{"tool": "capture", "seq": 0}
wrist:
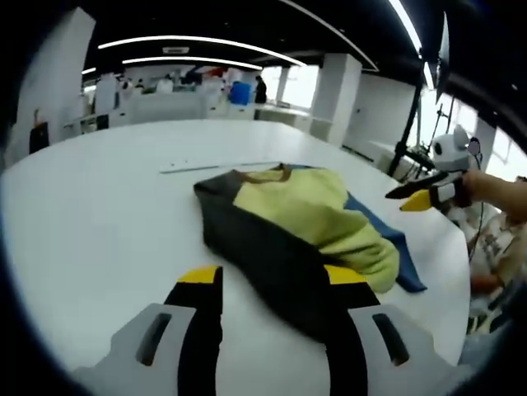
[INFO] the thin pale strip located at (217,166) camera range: 35.3 cm
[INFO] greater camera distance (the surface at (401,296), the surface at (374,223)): the surface at (374,223)
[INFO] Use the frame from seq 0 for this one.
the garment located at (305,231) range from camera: 16.7 cm
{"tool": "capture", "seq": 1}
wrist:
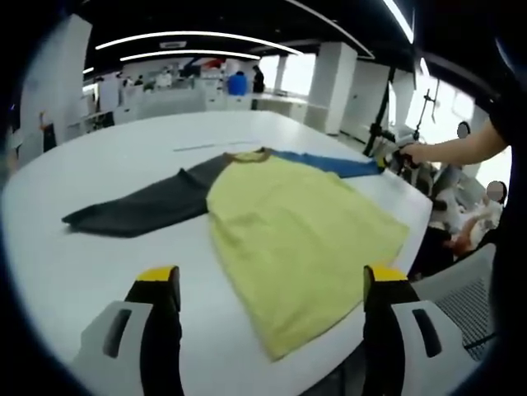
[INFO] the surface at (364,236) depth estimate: 27.4 cm
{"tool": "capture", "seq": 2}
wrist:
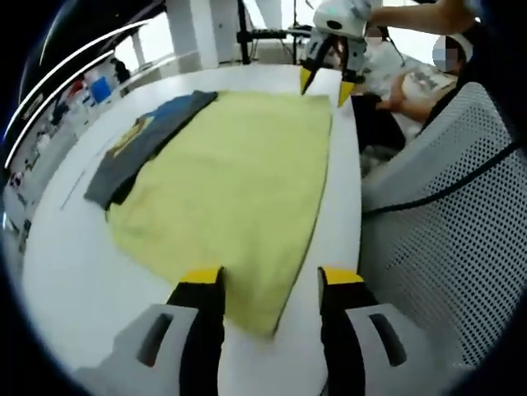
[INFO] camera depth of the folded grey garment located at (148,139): 24.4 cm
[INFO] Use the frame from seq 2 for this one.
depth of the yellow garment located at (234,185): 17.2 cm
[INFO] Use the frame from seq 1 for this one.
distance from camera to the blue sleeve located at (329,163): 51.1 cm
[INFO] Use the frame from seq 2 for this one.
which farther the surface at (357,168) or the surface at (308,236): the surface at (357,168)
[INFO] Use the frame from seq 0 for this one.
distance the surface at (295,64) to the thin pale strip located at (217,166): 611.2 cm
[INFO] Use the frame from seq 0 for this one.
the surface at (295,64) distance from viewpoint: 465.3 cm
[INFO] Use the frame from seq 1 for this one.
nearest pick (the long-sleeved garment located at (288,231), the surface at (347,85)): the long-sleeved garment located at (288,231)
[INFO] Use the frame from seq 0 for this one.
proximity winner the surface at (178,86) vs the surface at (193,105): the surface at (193,105)
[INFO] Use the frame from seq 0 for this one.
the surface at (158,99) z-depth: 67.5 cm
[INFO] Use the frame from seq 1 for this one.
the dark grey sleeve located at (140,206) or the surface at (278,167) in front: the dark grey sleeve located at (140,206)
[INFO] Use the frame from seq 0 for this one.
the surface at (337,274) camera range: 9.6 cm
